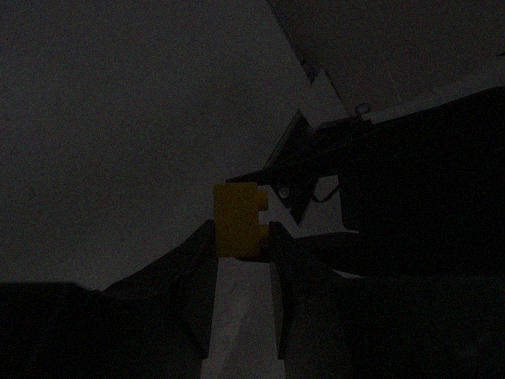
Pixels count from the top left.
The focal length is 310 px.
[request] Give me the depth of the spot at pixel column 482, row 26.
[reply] approx. 22.8 in
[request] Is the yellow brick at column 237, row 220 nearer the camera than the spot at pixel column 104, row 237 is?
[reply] yes
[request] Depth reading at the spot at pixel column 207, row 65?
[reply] approx. 17.4 in
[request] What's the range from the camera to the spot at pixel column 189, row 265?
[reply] approx. 3.5 in
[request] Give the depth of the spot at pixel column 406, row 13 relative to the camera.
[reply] approx. 23.6 in
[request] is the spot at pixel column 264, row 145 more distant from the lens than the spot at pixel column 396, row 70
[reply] no
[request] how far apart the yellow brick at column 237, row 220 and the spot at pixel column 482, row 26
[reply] approx. 27.6 in
